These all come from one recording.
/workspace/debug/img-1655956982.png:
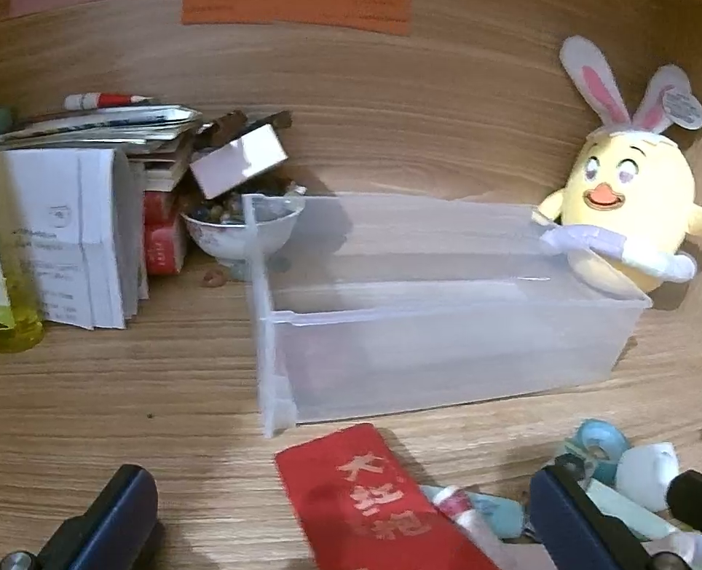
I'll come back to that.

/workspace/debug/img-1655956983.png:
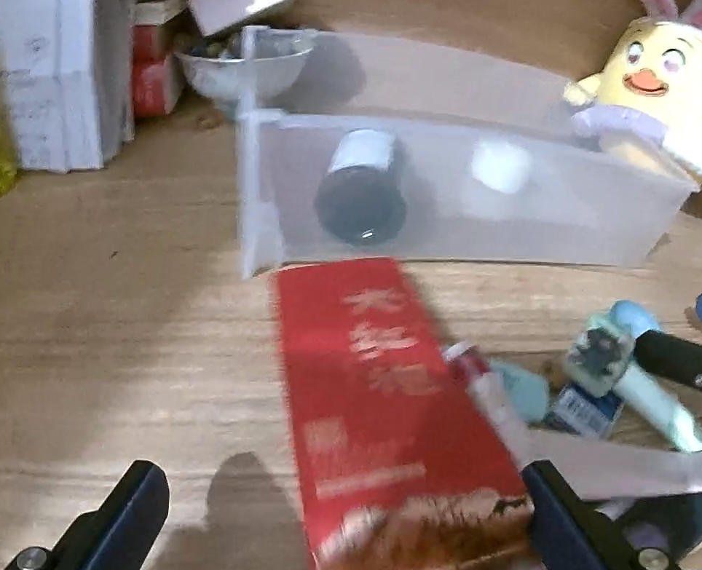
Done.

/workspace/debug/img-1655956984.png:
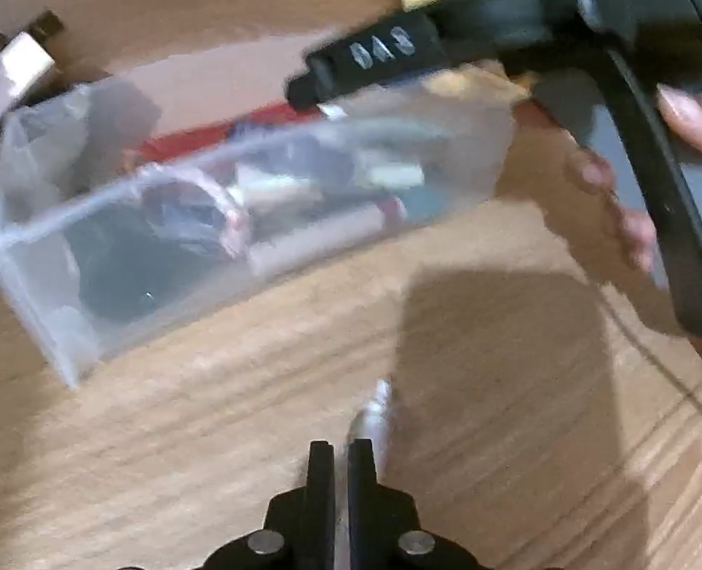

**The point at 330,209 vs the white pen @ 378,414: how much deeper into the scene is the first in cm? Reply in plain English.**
Approximately 4.0 cm.

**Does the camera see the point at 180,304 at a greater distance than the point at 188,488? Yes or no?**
yes

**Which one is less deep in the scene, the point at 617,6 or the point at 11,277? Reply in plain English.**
The point at 617,6 is closer to the camera.

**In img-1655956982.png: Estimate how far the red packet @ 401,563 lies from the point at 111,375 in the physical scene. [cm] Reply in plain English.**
Straight line: 20.9 cm.

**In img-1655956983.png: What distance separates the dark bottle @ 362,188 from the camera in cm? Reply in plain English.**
17.7 cm, roughly.

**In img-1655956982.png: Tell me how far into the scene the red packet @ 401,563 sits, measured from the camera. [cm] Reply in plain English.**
Maybe 13.5 cm.

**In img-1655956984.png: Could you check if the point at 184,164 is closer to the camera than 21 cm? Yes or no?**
yes

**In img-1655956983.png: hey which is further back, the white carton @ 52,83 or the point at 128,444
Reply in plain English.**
The white carton @ 52,83 lies farther out.

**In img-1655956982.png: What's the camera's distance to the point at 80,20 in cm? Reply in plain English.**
I'd say 30.0 cm.

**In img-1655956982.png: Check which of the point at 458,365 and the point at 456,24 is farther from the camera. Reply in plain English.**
The point at 456,24 sits farther back.

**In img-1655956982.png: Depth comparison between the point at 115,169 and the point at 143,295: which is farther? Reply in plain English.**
It would be the point at 143,295.

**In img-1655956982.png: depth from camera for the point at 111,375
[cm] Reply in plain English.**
The depth is 24.9 cm.

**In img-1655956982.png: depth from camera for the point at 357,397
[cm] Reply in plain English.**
Close to 22.8 cm.

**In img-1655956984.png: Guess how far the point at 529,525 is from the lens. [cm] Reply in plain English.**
Roughly 12.6 cm.

